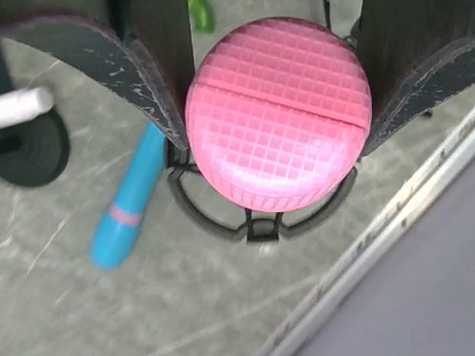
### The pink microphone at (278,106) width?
4.1 cm

